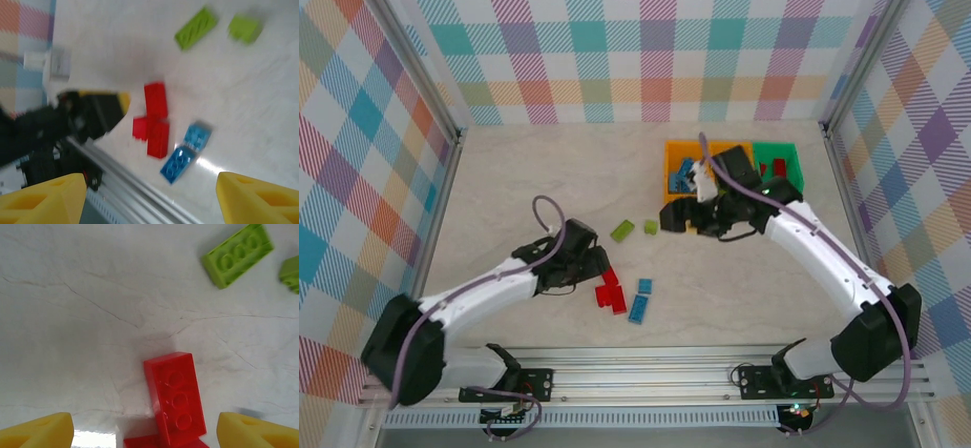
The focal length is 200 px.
The lateral offset of the top red brick at (175, 397) from the gripper fingertips is 22mm right.
In the pointing direction, the distance still to close between the jaws and the top red brick at (175, 397) is 46mm.
